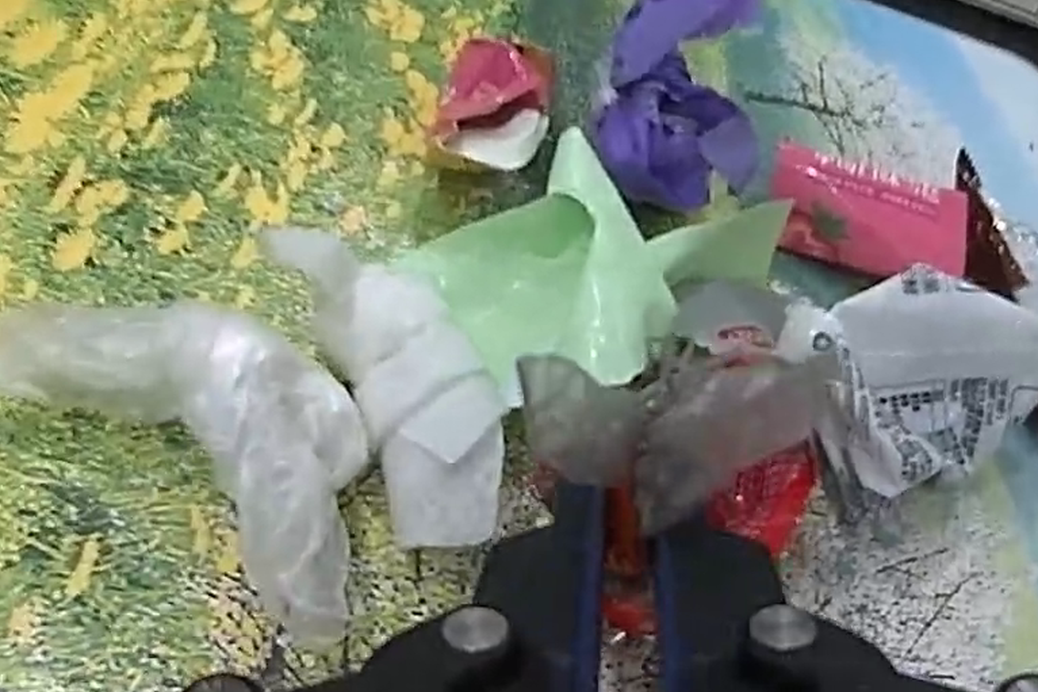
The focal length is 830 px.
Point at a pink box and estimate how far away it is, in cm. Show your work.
Position in the image: (860, 205)
Edges: (854, 275), (880, 170)
Size in the image = sqrt((880 - 854)^2 + (275 - 170)^2) = 108 px
True size ≈ 3.6 cm
Distance = focal length * true size / size in the image = 830 * 3.6 / 108 = 27.7 cm
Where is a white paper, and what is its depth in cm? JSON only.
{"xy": [426, 394], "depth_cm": 17.0}
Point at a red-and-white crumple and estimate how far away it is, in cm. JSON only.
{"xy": [494, 110], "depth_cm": 24.6}
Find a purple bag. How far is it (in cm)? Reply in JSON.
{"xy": [684, 83], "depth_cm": 25.0}
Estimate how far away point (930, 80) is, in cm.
41.9
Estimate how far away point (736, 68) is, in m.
0.356
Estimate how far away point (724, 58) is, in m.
0.359
